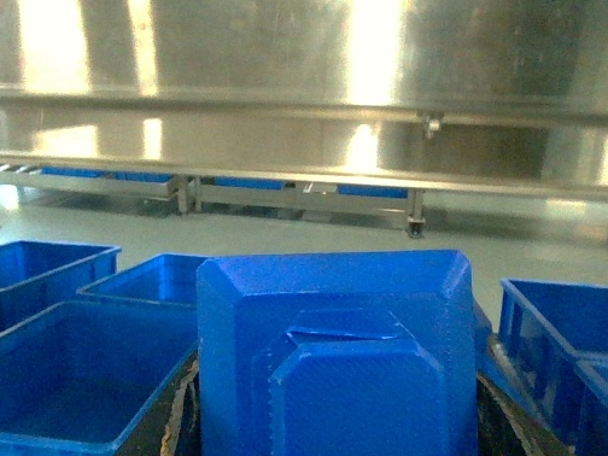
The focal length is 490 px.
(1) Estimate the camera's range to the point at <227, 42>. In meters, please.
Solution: 0.231 meters
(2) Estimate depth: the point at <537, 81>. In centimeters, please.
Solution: 21.9 centimeters
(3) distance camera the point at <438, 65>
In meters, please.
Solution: 0.220 meters
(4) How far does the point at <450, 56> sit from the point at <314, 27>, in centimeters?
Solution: 6.0 centimeters
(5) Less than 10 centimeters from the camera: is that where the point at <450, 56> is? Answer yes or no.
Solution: No
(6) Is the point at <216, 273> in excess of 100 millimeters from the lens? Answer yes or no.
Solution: No
